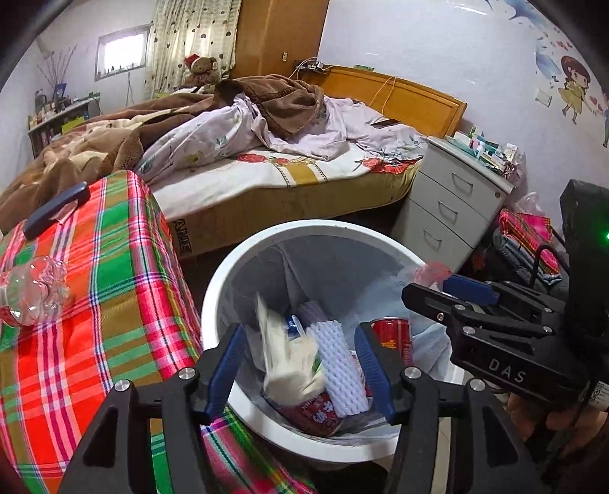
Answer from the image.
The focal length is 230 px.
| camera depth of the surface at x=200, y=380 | 0.072 m |
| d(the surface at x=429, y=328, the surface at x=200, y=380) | 0.231 m |
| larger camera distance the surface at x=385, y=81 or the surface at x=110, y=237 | The surface at x=385, y=81 |
